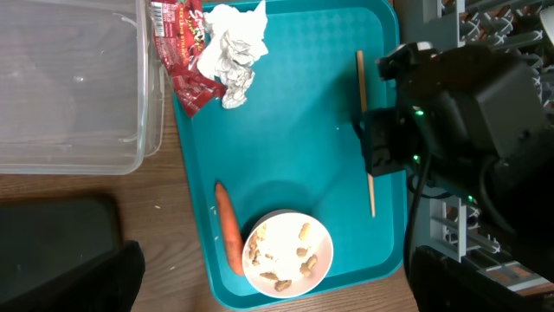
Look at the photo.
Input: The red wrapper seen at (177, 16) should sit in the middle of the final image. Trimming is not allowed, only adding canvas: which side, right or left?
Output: left
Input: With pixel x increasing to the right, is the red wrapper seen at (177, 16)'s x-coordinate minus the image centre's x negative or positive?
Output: negative
